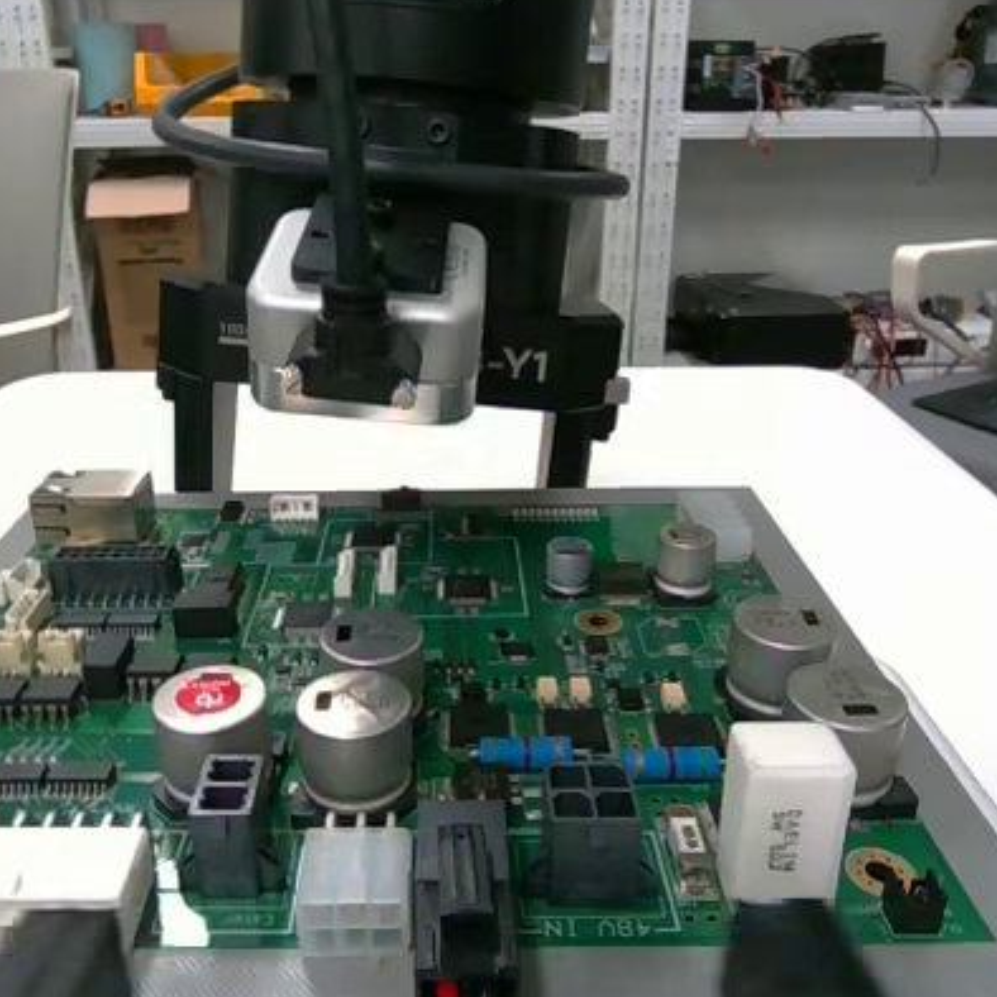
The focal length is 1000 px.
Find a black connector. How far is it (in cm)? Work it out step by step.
Location: (464, 876)
Edges: (416, 927), (514, 927)
Apparent size = 514 - 416 = 98 px
Real size ≈ 1.2 cm
Distance from the camera = focal length * real size / apparent size = 1000 * 1.2 / 98 = 12.2 cm
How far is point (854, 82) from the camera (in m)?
2.602
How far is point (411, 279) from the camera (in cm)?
17.4
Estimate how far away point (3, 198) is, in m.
1.298
